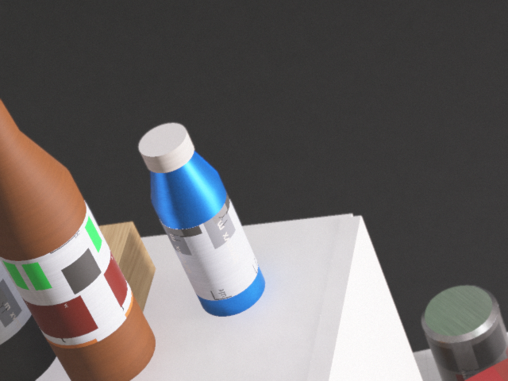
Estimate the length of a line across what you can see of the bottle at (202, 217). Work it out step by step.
Real size: about 4.3 cm
Opposite edges: (167, 234), (231, 204)
Size in pixels = sqrt((231 - 167)^2 + (234 - 204)^2) = 71 px
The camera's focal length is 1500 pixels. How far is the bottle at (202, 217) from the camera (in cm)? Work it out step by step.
Distance = focal length * real size / size in pixels = 1500 * 4.3 / 71 = 90.8 cm
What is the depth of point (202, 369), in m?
0.918
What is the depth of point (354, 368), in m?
0.925
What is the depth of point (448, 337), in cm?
124.7
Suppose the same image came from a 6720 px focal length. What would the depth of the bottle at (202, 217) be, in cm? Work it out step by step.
Distance = focal length * real size / size in pixels = 6720 * 4.3 / 71 = 407.0 cm
